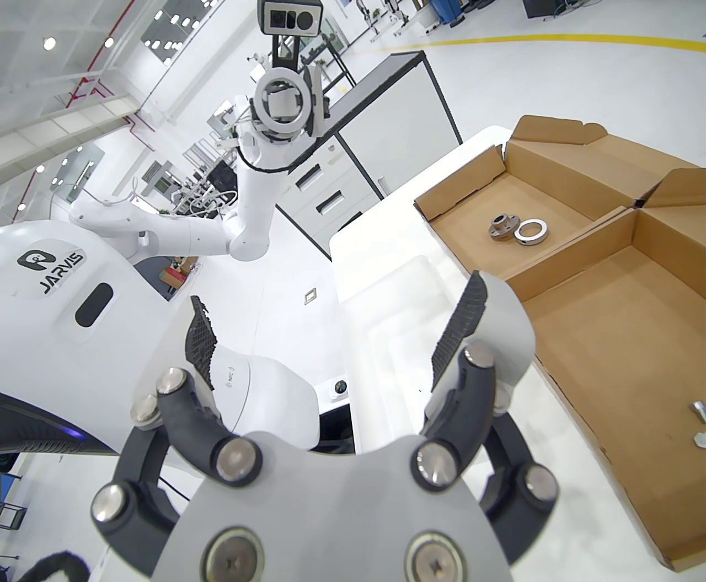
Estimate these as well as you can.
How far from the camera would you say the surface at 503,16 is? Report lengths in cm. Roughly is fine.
approx. 313 cm

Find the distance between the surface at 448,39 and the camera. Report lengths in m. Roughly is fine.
approx. 3.74 m

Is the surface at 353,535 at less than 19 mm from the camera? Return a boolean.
false

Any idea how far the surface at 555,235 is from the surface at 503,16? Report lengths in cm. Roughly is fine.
approx. 474 cm

